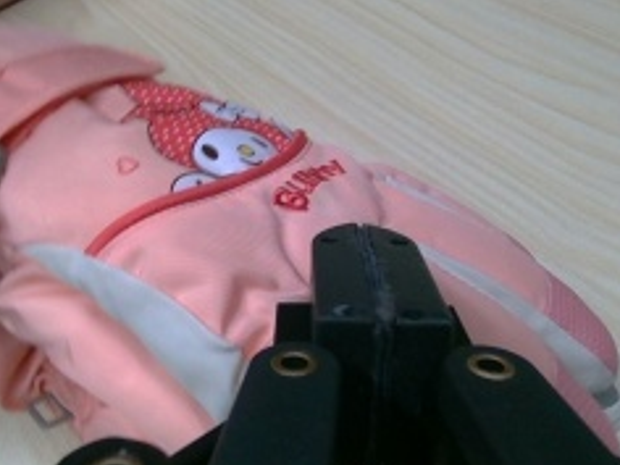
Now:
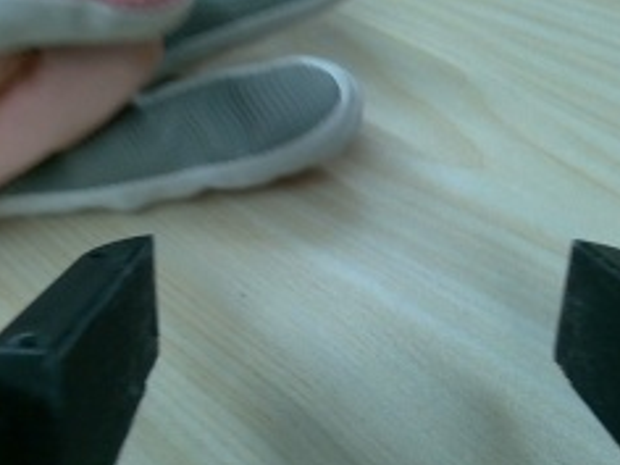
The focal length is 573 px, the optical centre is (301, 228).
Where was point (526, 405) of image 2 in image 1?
out of view
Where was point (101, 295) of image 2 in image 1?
on the gripper
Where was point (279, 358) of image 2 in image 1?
out of view
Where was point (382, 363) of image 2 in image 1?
out of view
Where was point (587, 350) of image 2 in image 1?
on the gripper
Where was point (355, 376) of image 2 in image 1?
out of view
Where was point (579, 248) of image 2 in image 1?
on the gripper
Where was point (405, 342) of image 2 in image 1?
out of view
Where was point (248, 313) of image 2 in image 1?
out of view
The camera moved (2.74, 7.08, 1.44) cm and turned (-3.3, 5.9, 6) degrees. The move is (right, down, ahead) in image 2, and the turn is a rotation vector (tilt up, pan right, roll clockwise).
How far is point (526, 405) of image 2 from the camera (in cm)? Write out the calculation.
Same point in image 1: out of view, so can't triangulate
Depth ~ 12.3 cm
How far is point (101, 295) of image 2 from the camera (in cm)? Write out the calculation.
Same point in image 1: it moves with the camera, so can't triangulate
Depth ~ 7.7 cm
